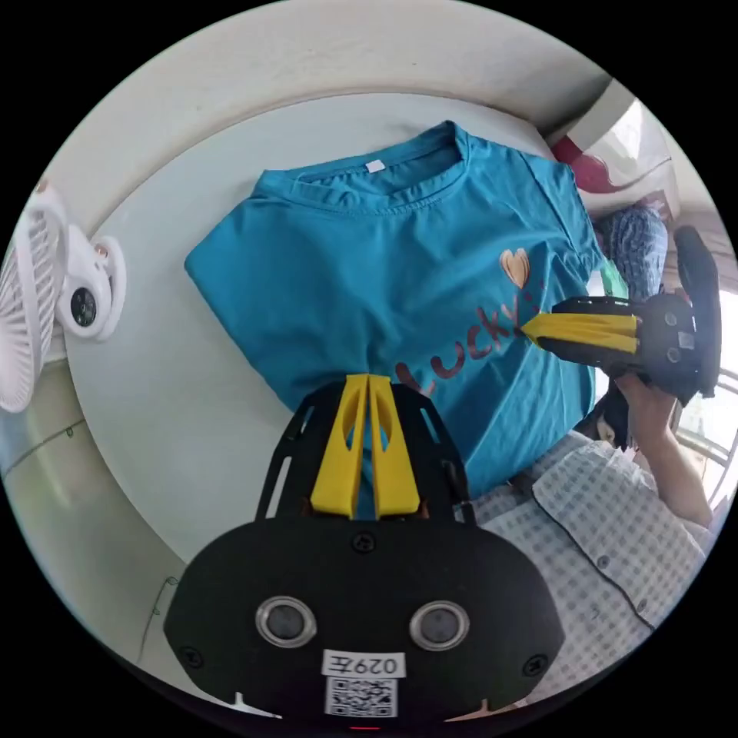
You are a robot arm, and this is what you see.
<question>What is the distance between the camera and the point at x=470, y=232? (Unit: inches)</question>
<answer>Looks like 5.9 inches.</answer>
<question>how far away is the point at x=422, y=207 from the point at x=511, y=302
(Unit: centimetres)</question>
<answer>About 11.4 centimetres apart.</answer>
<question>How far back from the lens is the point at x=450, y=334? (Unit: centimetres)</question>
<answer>About 16.0 centimetres from the camera.</answer>
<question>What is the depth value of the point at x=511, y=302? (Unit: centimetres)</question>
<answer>I'd estimate 16.9 centimetres.</answer>
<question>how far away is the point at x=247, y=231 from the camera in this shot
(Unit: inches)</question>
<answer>Somewhere near 4.4 inches.</answer>
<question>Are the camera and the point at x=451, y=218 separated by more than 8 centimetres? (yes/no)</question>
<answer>Yes</answer>
